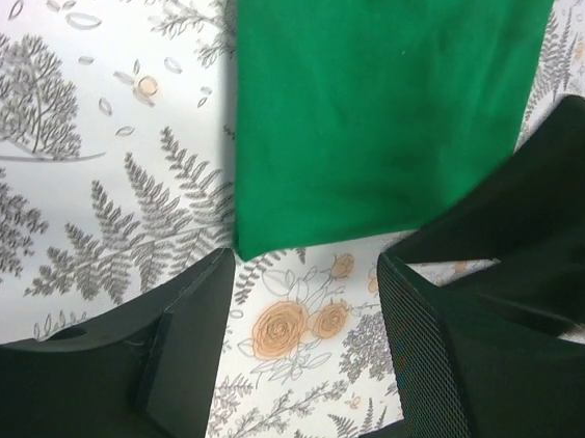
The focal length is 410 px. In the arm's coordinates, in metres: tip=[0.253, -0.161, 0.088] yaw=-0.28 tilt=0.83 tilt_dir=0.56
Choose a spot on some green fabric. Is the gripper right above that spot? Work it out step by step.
Green fabric: pixel (387, 74)
Where the gripper would land: (217, 210)
Gap right in the image ≈ 0.096 m
Gap up in the image ≈ 0.068 m
Image right, in the arm's axes = (cos(yaw), sin(yaw)) = (cos(-0.28), sin(-0.28)) = (0.961, -0.276)
Image up, in the arm's axes = (-sin(yaw), cos(yaw)) = (0.276, 0.961)
Move = gap right × image right + gap up × image up = 0.096 × (0.961, -0.276) + 0.068 × (0.276, 0.961) = (0.111, 0.039) m
New position = tip + move = (0.253, -0.161) + (0.111, 0.039) = (0.364, -0.122) m
Distance to move = √(0.111² + 0.039²) = 0.118 m
Lined up (within 0.02 m)? 0.118 ≥ 0.02, so no
